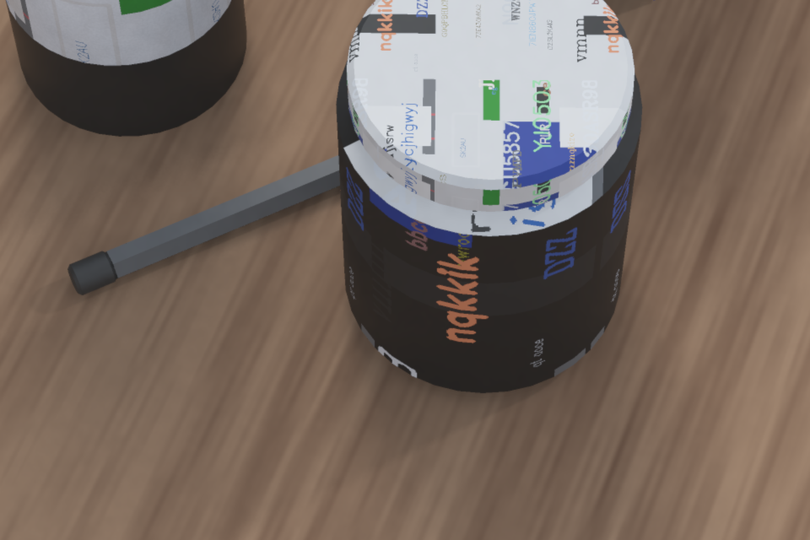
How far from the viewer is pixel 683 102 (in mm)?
849

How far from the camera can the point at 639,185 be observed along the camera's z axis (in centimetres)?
83.3

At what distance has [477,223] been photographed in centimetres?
70.9

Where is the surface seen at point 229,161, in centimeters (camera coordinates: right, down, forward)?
(-5.7, -3.5, 83.8)

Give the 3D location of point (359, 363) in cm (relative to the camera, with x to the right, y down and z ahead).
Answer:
(-1.4, 2.9, 80.0)

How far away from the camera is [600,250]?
2.439 feet

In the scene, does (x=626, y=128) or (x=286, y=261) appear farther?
(x=286, y=261)

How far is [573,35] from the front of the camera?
71.9 centimetres

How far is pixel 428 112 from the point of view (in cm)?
70.6

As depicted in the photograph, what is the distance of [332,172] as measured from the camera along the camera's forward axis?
824 millimetres

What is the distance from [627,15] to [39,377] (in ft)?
0.761

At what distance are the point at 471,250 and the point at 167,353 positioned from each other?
129 mm

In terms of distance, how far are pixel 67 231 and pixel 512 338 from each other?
15.7 cm

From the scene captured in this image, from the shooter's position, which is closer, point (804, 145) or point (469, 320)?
point (469, 320)

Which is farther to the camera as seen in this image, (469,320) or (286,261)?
(286,261)

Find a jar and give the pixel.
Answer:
(486, 184)

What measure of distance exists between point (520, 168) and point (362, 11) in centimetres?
18.8

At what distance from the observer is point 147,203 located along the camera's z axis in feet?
2.724
